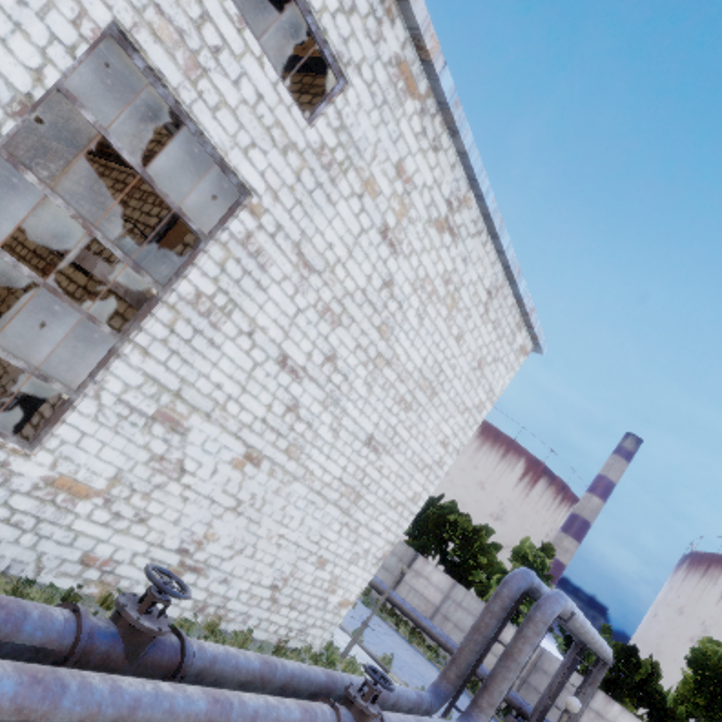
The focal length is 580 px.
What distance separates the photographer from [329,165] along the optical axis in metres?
10.3

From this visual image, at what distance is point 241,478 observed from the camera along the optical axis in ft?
37.6

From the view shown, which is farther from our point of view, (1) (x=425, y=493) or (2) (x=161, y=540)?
(1) (x=425, y=493)

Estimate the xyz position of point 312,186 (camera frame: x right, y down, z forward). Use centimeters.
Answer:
(-82, -294, 1025)

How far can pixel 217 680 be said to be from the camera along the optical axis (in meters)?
7.72

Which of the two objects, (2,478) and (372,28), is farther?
(372,28)

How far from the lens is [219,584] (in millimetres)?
12100

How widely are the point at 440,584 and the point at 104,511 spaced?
2680 centimetres

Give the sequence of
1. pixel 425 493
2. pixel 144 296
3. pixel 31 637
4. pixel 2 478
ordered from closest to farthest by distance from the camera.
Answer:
pixel 31 637 → pixel 2 478 → pixel 144 296 → pixel 425 493

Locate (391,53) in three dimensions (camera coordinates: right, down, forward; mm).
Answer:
(526, -5242, 10414)

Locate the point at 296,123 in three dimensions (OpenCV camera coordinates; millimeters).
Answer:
(-1025, -3755, 9610)

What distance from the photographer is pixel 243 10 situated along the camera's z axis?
13233 mm

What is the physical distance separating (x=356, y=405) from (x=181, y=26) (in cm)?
775

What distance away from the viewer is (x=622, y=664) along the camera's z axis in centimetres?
2916

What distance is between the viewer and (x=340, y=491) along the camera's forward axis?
1381cm

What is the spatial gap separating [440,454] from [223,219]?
9.58 meters

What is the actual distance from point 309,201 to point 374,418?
5.49m

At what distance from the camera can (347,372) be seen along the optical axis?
12511 mm

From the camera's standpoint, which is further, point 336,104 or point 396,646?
point 396,646

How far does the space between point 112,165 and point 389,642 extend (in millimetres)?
20920

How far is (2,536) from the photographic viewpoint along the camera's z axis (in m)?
8.60

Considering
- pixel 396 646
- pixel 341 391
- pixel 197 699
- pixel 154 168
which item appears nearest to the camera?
pixel 197 699

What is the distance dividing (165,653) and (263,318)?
5621 millimetres
